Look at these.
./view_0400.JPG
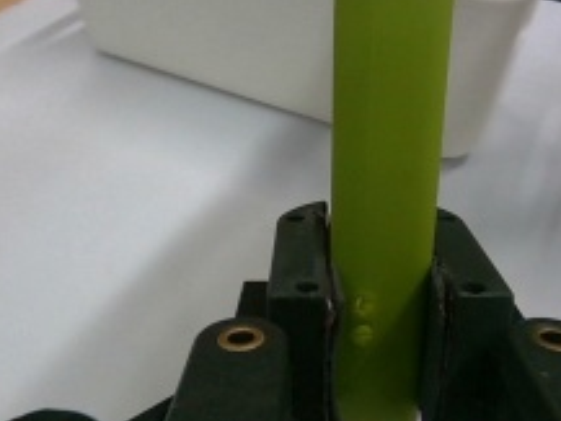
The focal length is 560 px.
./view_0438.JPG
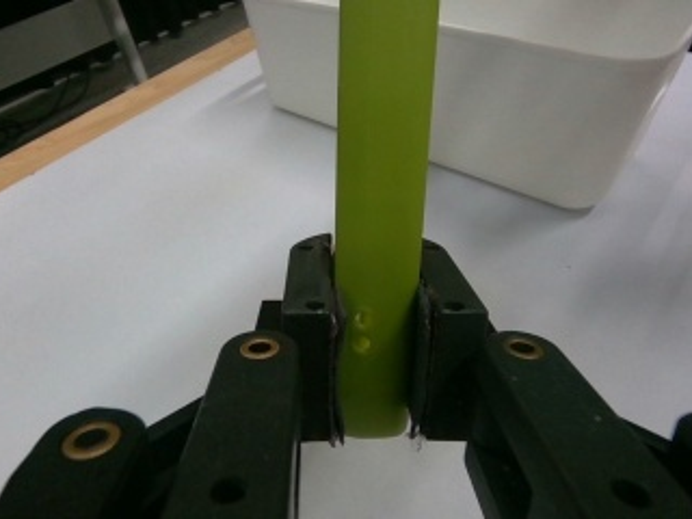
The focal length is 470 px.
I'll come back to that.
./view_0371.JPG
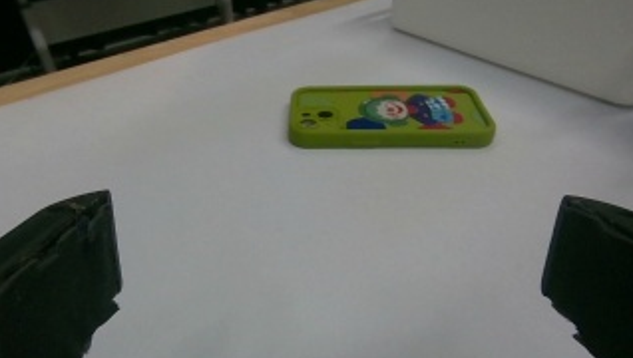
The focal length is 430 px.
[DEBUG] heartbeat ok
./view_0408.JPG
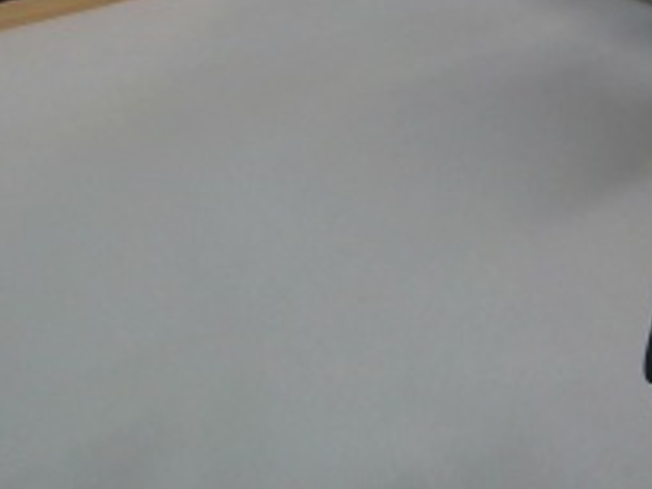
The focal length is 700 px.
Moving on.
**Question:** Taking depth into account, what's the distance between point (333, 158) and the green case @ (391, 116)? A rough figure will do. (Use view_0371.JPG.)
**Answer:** ~6 cm

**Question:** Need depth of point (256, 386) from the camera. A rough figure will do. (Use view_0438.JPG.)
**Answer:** ~6 cm

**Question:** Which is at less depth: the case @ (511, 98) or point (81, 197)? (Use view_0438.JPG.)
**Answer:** the case @ (511, 98)

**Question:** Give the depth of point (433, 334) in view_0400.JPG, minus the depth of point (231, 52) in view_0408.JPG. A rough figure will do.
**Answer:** -29 cm

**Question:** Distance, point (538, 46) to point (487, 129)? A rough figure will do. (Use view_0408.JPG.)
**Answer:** ~9 cm

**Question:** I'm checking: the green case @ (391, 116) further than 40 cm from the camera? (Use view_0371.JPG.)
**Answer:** no

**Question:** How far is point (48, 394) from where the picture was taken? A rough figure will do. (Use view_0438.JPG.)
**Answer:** ~22 cm

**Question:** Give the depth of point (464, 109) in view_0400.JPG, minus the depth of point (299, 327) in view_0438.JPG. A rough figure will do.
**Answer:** 20 cm

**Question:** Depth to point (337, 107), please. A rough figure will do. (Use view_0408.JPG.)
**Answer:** ~33 cm

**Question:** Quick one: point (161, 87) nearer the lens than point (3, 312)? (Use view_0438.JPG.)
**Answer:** no

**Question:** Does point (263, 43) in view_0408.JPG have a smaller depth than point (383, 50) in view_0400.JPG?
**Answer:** no

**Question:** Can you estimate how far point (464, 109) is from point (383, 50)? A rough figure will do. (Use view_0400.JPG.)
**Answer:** ~22 cm

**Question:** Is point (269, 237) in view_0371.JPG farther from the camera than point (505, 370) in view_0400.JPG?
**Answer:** yes

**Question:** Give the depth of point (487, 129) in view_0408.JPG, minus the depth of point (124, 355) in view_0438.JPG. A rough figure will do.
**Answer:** 9 cm

